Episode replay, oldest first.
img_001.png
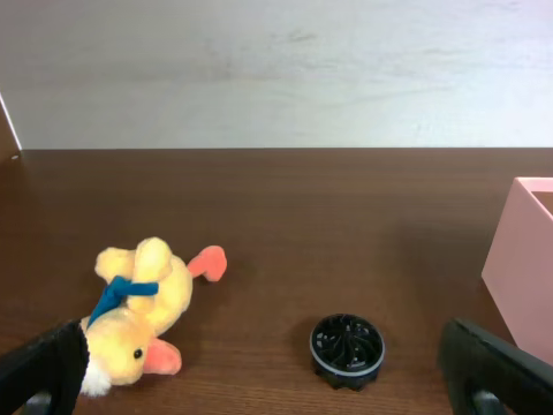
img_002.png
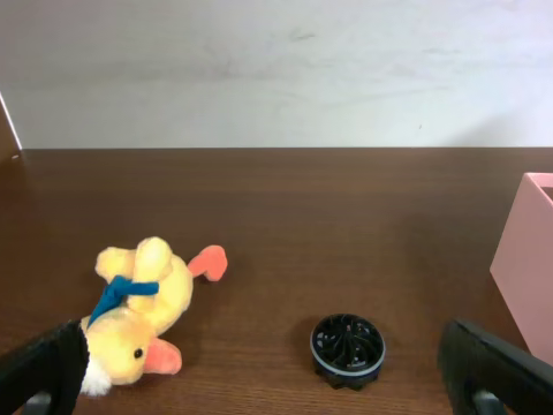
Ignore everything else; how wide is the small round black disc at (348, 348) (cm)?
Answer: 5.1
